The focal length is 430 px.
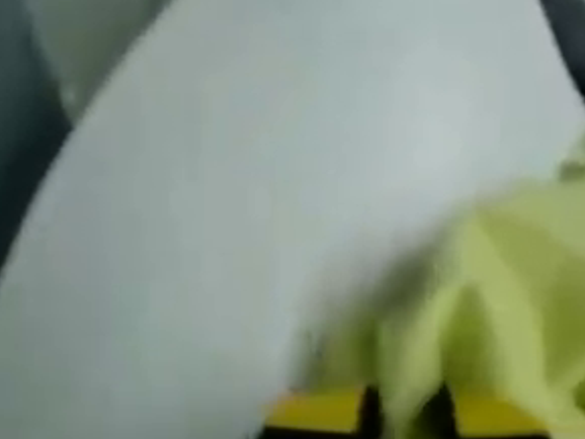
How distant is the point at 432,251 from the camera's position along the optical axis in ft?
0.569

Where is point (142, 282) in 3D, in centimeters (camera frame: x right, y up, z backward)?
(-5.5, -2.3, -14.8)

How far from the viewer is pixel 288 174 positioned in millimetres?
178

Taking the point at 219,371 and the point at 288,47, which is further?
the point at 288,47

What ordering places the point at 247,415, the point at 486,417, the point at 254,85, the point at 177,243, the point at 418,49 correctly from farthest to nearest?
the point at 418,49
the point at 254,85
the point at 177,243
the point at 247,415
the point at 486,417

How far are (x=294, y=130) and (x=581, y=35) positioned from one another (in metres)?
0.327

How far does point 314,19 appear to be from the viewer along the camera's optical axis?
22.8 centimetres

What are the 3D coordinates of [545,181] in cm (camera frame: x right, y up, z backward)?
(14.0, 2.1, -20.6)

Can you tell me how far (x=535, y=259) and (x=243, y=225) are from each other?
0.363 ft

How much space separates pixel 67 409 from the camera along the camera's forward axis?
0.401 ft

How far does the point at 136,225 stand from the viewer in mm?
157

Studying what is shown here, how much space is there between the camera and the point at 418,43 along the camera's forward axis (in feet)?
0.780

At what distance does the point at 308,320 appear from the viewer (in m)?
0.152

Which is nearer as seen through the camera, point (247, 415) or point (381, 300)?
point (247, 415)

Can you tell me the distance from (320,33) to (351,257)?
0.133m

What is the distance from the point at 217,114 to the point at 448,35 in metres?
0.167

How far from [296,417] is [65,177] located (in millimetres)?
131

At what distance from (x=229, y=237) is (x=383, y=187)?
7.1 cm

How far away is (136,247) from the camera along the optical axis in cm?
15.3

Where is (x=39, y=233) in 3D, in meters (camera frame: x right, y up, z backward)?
(-0.101, -0.007, -0.147)

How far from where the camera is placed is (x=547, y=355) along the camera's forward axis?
0.404 ft

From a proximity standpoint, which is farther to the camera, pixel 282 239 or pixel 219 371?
pixel 282 239

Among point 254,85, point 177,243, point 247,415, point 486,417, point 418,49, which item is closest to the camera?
point 486,417
